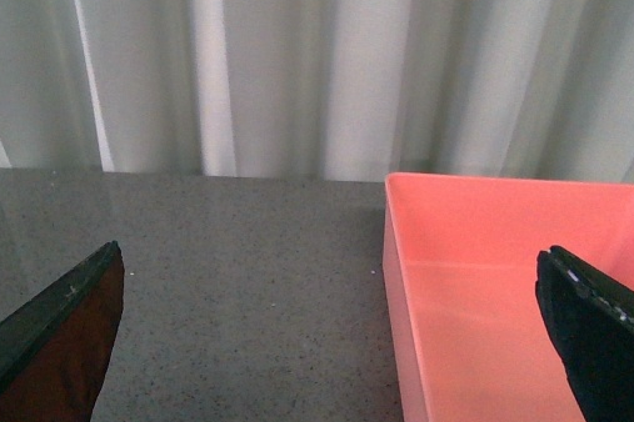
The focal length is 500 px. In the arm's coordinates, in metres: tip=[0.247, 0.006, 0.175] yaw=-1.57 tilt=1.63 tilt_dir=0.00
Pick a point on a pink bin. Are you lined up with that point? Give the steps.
Pink bin: at (478, 362)
Where the gripper would land, going straight down: below the picture
Offset right in the picture ≈ 0.154 m
Offset up in the picture ≈ 0.211 m
Picture right, in the arm's axes = (cos(yaw), sin(yaw)) = (cos(-1.57), sin(-1.57)) = (0.001, -1.000)
Picture up, in the arm's axes = (-sin(yaw), cos(yaw)) = (1.000, 0.001)
Move = offset right × picture right + offset up × picture up = 0.154 × (0.001, -1.000) + 0.211 × (1.000, 0.001) = (0.211, -0.154) m
Goal = tip + move = (0.247, 0.006) + (0.211, -0.154) = (0.458, -0.148) m
Length of the move = √(0.211² + (-0.154)²) = 0.261 m
Lined up (within 0.02 m)? 0.261 ≥ 0.02, so no
